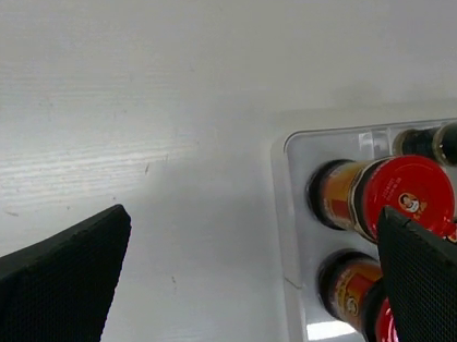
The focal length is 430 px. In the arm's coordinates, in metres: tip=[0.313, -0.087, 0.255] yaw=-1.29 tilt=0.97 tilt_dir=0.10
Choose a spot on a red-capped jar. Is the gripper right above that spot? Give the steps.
Red-capped jar: pixel (348, 192)
Going straight down, the gripper lands at: (194, 198)
Error right in the image ≈ 0.102 m
Error up in the image ≈ 0.007 m
Image right, in the arm's axes = (cos(yaw), sin(yaw)) = (cos(-1.29), sin(-1.29)) = (0.277, -0.961)
Image up, in the arm's axes = (-sin(yaw), cos(yaw)) = (0.961, 0.277)
Move = error right × image right + error up × image up = 0.102 × (0.277, -0.961) + 0.007 × (0.961, 0.277) = (0.035, -0.096) m
Goal = tip + move = (0.313, -0.087) + (0.035, -0.096) = (0.348, -0.183) m
Length of the move = √(0.035² + (-0.096)²) = 0.102 m
Lined up (within 0.02 m)? 0.102 ≥ 0.02, so no
